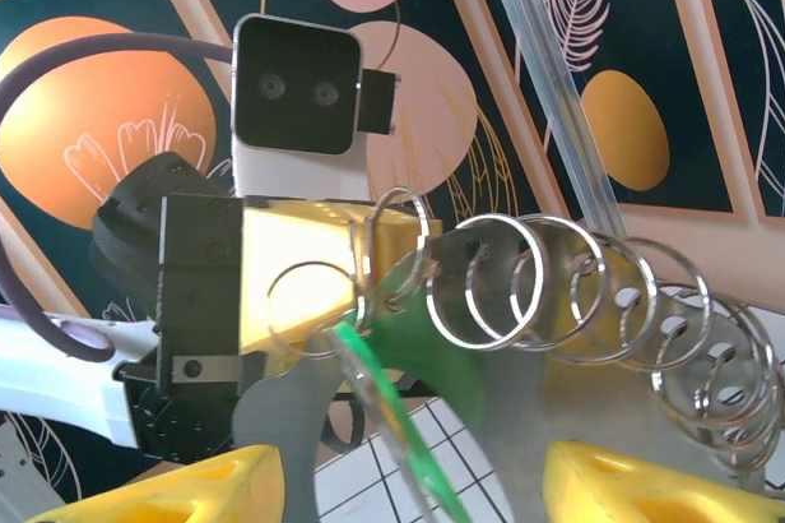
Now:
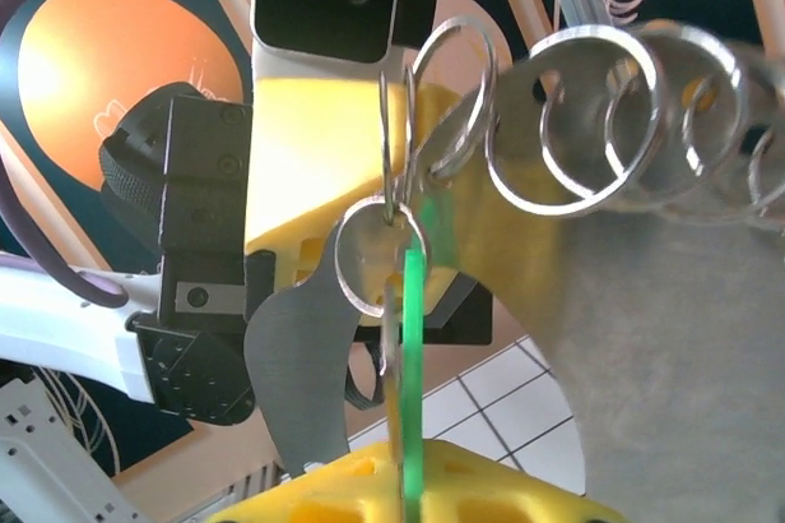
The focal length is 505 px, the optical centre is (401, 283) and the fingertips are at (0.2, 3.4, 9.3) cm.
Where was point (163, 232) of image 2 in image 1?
[162, 314]
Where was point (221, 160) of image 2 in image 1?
[209, 247]
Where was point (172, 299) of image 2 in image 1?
[170, 371]
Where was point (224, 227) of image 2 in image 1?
[215, 308]
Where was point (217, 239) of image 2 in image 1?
[209, 318]
